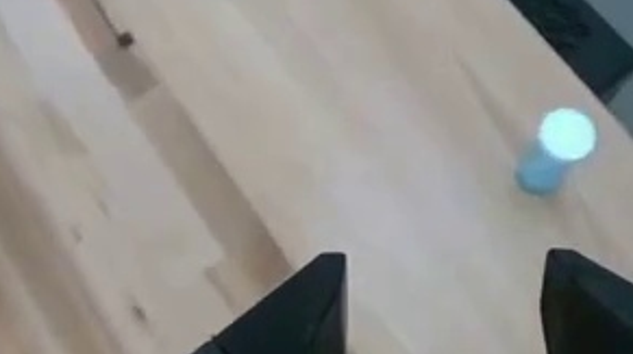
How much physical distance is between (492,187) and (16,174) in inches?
14.44

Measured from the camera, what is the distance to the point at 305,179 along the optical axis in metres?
0.38

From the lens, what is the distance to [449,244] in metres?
0.37

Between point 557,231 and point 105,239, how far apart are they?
12.88 inches

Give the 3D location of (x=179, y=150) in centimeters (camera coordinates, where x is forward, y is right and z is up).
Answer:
(55.2, -10.4, 2.0)

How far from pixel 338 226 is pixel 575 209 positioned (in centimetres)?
12.8

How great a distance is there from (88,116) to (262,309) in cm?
51.4

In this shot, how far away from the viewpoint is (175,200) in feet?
1.77

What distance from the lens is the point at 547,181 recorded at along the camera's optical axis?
0.35m

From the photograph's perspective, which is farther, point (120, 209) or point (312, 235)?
point (120, 209)

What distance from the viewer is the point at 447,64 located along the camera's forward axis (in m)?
0.40

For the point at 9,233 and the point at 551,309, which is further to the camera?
the point at 9,233

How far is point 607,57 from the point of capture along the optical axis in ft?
2.77

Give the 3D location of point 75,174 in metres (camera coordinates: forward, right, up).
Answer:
(0.550, -0.181, 0.002)

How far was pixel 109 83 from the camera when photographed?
1.885 ft

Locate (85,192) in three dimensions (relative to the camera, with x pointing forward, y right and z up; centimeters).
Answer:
(54.5, -17.1, -1.1)

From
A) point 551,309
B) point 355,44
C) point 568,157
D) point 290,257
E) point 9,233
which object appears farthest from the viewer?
point 9,233

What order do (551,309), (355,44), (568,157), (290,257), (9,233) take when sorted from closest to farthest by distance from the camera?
(551,309) → (568,157) → (290,257) → (355,44) → (9,233)

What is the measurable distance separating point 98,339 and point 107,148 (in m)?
0.14

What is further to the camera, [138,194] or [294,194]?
[138,194]

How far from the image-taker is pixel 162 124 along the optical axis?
0.56m

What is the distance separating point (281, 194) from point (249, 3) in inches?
4.81

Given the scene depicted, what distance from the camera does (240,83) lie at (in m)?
0.41
